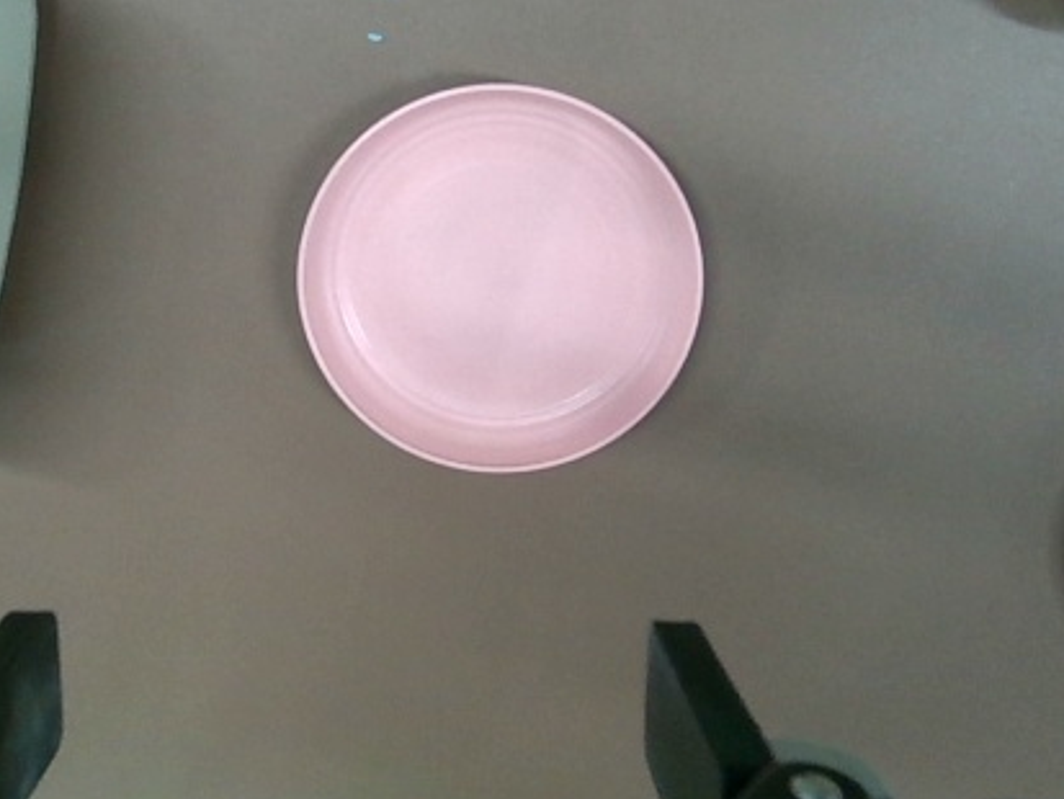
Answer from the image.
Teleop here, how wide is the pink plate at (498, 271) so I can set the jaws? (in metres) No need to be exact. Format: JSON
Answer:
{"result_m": 0.20}
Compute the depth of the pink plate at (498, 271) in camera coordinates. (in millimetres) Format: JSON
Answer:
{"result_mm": 512}
